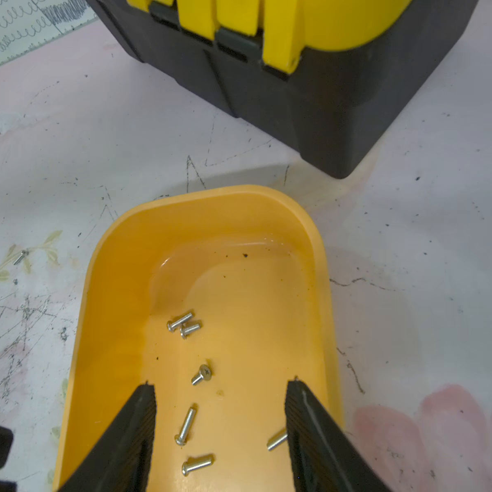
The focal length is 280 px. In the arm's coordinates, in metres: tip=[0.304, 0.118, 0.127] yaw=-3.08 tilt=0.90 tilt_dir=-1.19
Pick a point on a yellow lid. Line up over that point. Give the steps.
Yellow lid: pixel (320, 24)
Spot straight below the gripper: (277, 378)
Gap right in the image: about 0.049 m
Gap up in the image: about 0.106 m
Image right, in the arm's axes = (cos(yaw), sin(yaw)) = (cos(-3.08), sin(-3.08)) = (-0.998, -0.062)
Image up, in the arm's axes = (-sin(yaw), cos(yaw)) = (0.062, -0.998)
Move = gap right * image right + gap up * image up = 0.049 * (-0.998, -0.062) + 0.106 * (0.062, -0.998) = (-0.042, -0.109) m
Goal = tip + move = (0.304, 0.118) + (-0.042, -0.109) = (0.262, 0.009) m
Length of the move = sqrt((-0.042)^2 + (-0.109)^2) = 0.117 m
Lined up before the move (within 0.02 m)? 0.117 >= 0.02, so no
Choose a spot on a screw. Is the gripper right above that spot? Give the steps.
Screw: pixel (181, 438)
Spot straight below the gripper: (277, 378)
Gap right in the image: about -0.072 m
Gap up in the image: about -0.039 m
Image right, in the arm's axes = (cos(yaw), sin(yaw)) = (cos(-3.08), sin(-3.08)) = (-0.998, -0.062)
Image up, in the arm's axes = (-sin(yaw), cos(yaw)) = (0.062, -0.998)
Move = gap right * image right + gap up * image up = -0.072 * (-0.998, -0.062) + (-0.039) * (0.062, -0.998) = (0.069, 0.043) m
Goal = tip + move = (0.304, 0.118) + (0.069, 0.043) = (0.373, 0.161) m
Length of the move = sqrt(0.069^2 + 0.043^2) = 0.081 m
Lined up (within 0.02 m)? 0.081 >= 0.02, so no
